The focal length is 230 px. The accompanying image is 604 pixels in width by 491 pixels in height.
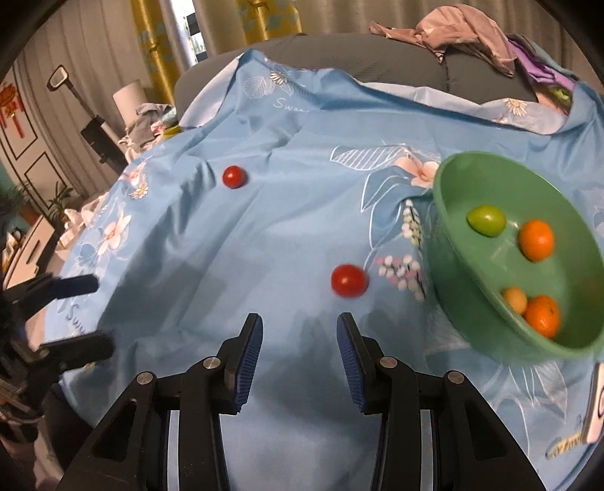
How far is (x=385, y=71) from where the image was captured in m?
0.371

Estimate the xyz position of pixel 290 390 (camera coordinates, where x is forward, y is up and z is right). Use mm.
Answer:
(139, -88, -7)

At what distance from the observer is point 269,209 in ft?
0.871

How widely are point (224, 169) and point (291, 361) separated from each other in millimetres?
281

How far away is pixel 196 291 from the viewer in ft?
0.693

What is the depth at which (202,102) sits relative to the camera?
49.5 cm

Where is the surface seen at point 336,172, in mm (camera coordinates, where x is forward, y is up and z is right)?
(270, 106, 44)

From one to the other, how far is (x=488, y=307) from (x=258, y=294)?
0.567ft

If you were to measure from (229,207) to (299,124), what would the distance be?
9.53 inches

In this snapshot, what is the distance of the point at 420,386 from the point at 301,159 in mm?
280

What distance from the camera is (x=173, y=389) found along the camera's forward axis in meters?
0.063

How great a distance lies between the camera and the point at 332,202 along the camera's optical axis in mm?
250

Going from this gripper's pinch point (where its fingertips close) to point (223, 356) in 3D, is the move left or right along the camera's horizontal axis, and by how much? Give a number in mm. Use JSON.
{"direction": "left", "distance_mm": 32}

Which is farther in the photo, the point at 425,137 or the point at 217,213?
the point at 425,137

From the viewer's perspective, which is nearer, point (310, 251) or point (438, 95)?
point (310, 251)

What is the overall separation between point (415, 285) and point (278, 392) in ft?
0.389

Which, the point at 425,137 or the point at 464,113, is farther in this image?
the point at 464,113

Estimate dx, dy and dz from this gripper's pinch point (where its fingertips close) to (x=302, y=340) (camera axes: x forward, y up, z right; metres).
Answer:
(0.035, -0.023, 0.000)

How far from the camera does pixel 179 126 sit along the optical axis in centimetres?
54.8

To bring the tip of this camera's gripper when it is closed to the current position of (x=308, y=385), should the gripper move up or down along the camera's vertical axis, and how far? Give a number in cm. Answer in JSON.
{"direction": "down", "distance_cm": 4.8}

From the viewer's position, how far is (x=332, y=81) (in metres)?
0.394

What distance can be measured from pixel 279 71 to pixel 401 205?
450 millimetres

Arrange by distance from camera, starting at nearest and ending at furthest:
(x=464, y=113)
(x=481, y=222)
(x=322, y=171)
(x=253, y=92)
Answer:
(x=481, y=222) < (x=322, y=171) < (x=464, y=113) < (x=253, y=92)

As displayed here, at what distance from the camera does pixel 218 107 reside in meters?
0.509

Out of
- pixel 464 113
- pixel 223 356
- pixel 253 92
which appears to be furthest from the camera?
pixel 253 92

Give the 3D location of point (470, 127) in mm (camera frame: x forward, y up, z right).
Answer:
(338, 281, 362)

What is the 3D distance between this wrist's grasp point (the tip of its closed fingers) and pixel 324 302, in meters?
0.056
